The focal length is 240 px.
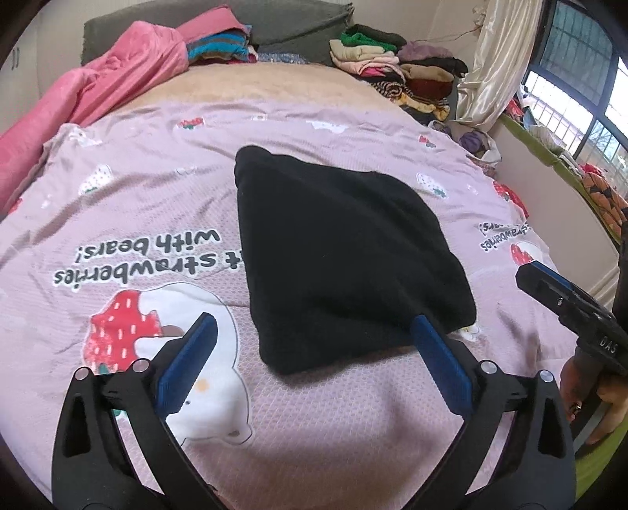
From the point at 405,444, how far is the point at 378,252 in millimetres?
161

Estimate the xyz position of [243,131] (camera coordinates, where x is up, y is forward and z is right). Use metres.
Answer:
(0.220, 0.398, -0.129)

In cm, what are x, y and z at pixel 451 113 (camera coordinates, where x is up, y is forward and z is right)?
(106.6, 144.2, 108.3)

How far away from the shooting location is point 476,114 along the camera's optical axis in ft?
3.96

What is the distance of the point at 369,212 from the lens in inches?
8.95

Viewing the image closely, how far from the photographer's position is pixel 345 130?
0.49m

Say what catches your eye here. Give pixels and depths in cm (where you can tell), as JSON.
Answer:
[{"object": "pink strawberry-print bedspread", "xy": [118, 204], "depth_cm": 22.6}, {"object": "black garment", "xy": [342, 251], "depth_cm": 17.7}, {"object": "pink quilt", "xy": [118, 86]}]

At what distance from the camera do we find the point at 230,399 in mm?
142

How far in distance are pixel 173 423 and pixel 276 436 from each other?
7.5 cm

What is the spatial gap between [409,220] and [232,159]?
0.26 m

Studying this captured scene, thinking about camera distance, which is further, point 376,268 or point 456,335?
point 456,335

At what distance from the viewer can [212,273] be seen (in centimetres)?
20.9

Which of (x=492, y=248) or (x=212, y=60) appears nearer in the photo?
(x=492, y=248)

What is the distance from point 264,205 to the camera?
0.671ft

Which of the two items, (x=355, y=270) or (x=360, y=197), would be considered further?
(x=360, y=197)

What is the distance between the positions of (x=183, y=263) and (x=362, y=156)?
1.150 ft

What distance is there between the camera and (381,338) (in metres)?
0.17

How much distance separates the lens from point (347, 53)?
1.25 meters
